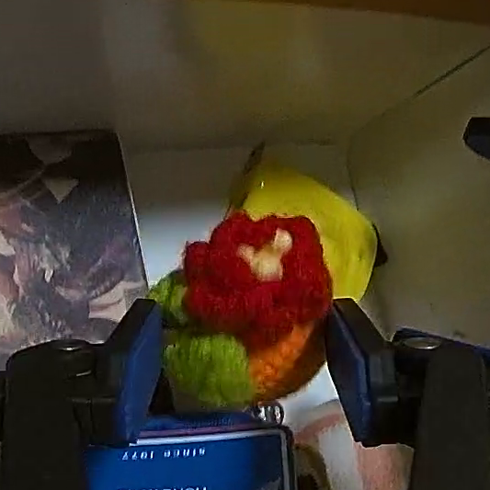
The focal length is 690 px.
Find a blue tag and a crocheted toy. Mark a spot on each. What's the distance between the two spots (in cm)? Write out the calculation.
Blue tag: pixel (205, 465), depth ≈ 14.8 cm
Crocheted toy: pixel (246, 303), depth ≈ 13.7 cm
Offset across the image ≈ 4.3 cm
Depth offset = 14.8 - 13.7 = 1.1 cm
Total distance = sqrt(offset across the image^2 + depth offset^2) = sqrt(4.3^2 + 1.1^2) = 4.4 cm
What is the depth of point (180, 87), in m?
0.180
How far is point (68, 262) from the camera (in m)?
0.181
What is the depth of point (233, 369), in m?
0.137
